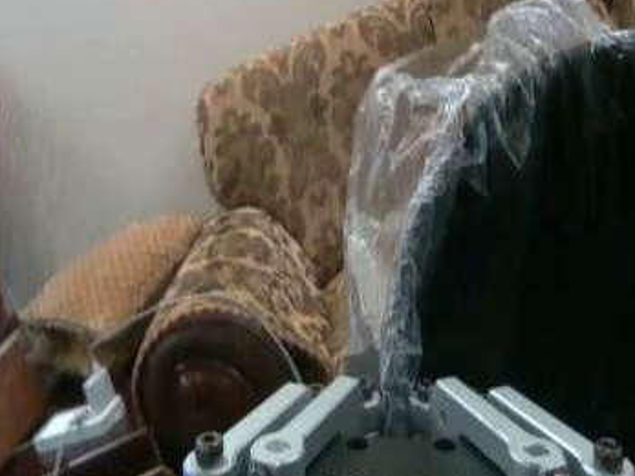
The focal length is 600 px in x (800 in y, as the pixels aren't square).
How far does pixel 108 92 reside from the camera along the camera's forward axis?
6.693 ft

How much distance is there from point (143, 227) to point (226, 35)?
57.1cm

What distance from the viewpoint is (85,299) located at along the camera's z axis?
1.653m

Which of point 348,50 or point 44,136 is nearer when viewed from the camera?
point 348,50

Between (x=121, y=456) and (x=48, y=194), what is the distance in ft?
3.218

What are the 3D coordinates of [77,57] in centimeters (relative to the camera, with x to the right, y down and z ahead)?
(-80.1, -45.7, 201.9)

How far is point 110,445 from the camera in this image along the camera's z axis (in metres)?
1.385

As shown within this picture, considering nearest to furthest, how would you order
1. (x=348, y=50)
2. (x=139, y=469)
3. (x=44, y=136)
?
(x=139, y=469), (x=348, y=50), (x=44, y=136)

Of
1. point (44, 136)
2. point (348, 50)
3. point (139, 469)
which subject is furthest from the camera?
point (44, 136)

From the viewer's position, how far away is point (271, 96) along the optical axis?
1.751 meters

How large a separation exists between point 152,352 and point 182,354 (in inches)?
2.45

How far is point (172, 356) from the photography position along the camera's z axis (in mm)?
1270

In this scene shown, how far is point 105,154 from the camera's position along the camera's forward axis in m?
2.075

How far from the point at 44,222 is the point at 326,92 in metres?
1.070

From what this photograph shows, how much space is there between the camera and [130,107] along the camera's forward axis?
2049 mm

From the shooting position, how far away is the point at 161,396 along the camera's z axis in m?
1.249

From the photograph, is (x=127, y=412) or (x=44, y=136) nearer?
(x=127, y=412)

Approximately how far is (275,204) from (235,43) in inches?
20.46

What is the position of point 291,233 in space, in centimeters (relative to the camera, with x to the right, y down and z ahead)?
(-7.1, -1.3, 175.1)

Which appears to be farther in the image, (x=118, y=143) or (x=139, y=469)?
(x=118, y=143)

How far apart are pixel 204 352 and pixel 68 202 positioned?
1.074m

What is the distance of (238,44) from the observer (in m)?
2.009

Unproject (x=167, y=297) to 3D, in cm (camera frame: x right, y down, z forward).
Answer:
(-33.5, 9.7, 137.7)
